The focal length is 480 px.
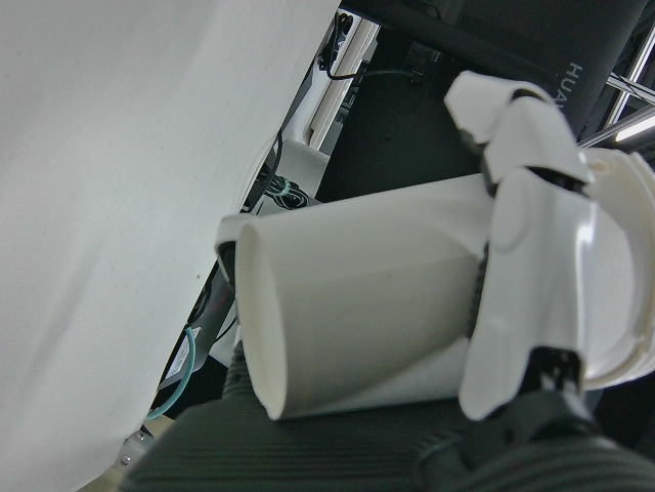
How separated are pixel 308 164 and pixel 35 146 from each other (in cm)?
65.0

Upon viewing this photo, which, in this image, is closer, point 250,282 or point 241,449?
point 241,449

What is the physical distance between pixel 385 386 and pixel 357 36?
956mm

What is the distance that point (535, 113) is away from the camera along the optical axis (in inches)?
4.15

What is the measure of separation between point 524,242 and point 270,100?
1.266ft

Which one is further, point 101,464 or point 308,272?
point 101,464

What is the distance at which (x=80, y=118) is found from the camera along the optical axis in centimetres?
21.1

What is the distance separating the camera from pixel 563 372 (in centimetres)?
7.8

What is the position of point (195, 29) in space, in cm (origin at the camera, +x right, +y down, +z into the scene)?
(-7.5, -12.4, 26.7)

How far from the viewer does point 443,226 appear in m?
0.101

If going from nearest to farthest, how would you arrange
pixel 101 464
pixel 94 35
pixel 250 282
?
pixel 250 282, pixel 94 35, pixel 101 464

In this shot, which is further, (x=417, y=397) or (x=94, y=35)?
(x=94, y=35)

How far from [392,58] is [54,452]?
0.622 metres

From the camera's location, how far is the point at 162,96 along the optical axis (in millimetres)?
265

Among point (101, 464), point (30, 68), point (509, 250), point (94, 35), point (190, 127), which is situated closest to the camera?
point (509, 250)

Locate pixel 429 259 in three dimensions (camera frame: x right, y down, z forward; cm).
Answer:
(2.1, 0.2, 9.8)

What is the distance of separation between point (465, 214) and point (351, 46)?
930mm

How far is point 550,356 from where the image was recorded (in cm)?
7.9

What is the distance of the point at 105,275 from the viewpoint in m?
0.296

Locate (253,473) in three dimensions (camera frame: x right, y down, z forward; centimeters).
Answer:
(-1.4, 4.0, 8.5)

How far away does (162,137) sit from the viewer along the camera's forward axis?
285 mm

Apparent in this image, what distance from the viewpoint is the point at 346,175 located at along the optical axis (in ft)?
2.401

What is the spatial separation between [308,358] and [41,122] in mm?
164
